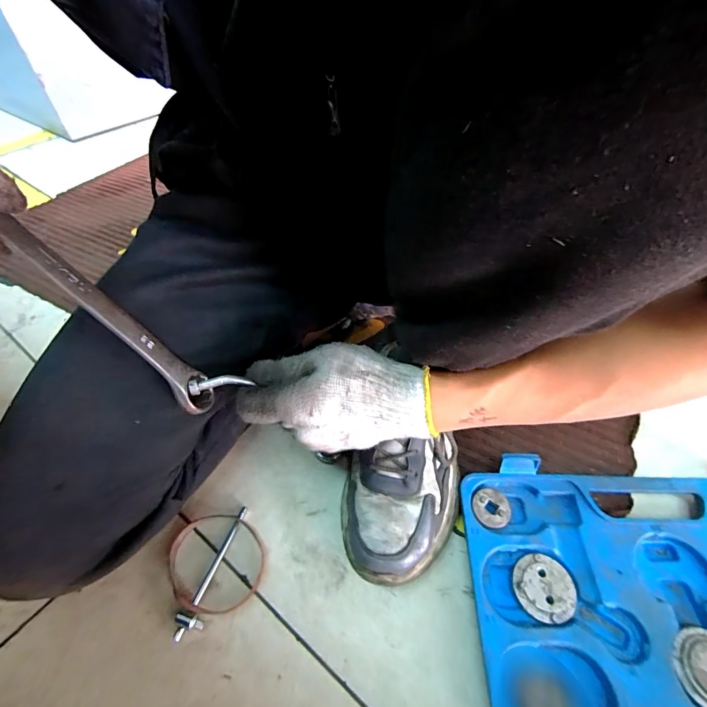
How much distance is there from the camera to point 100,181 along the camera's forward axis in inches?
34.45

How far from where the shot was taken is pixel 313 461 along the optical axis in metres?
0.417

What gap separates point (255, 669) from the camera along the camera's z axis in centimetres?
29.9

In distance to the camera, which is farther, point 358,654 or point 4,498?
point 358,654

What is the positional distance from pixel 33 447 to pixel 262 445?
0.210 metres

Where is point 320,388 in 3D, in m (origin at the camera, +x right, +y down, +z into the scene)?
(-0.023, 0.024, 0.262)

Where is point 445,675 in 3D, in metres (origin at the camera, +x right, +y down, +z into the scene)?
(0.072, 0.252, 0.295)

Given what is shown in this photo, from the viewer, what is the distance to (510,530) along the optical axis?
1.167 feet

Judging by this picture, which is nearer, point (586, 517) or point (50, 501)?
point (50, 501)

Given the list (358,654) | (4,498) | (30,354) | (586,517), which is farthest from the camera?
(30,354)

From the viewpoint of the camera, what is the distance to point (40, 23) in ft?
2.836

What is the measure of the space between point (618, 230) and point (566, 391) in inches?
6.22

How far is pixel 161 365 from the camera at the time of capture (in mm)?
268

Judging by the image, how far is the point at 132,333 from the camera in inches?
10.17

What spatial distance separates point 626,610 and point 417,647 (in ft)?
0.566

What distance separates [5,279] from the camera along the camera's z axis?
0.657 m

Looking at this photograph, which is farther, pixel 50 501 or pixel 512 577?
pixel 512 577

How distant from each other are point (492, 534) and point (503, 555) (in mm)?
20

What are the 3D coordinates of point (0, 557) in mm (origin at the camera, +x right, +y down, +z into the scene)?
(-227, 132, 243)

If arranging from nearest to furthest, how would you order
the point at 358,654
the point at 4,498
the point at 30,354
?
1. the point at 4,498
2. the point at 358,654
3. the point at 30,354

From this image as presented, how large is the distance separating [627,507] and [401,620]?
0.240 metres

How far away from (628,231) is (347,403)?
190 mm

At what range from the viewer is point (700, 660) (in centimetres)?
28.4
